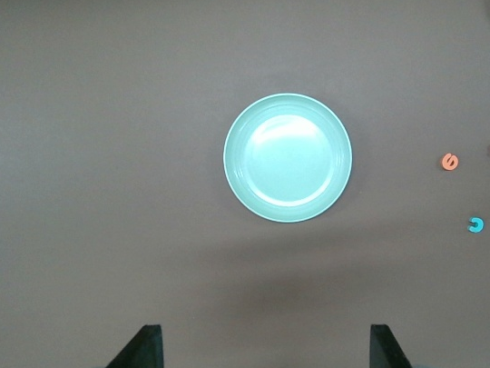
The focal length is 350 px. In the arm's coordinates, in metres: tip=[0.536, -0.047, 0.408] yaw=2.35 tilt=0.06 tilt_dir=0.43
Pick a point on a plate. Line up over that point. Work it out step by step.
Plate: at (288, 145)
Spot straight below the gripper: (288, 201)
Gap right in the picture ≈ 0.002 m
Gap up in the picture ≈ 0.088 m
Picture right, in the arm's axes = (cos(yaw), sin(yaw)) = (cos(2.35), sin(2.35)) = (-0.703, 0.711)
Picture up, in the arm's axes = (-sin(yaw), cos(yaw)) = (-0.711, -0.703)
Move = gap right × picture right + gap up × picture up = 0.002 × (-0.703, 0.711) + 0.088 × (-0.711, -0.703) = (-0.064, -0.060) m
Target = tip + move = (0.536, -0.047) + (-0.064, -0.060) = (0.472, -0.107) m
Distance to move = √((-0.064)² + (-0.060)²) = 0.088 m
Lined up already (within 0.02 m)? 0.088 ≥ 0.02, so no
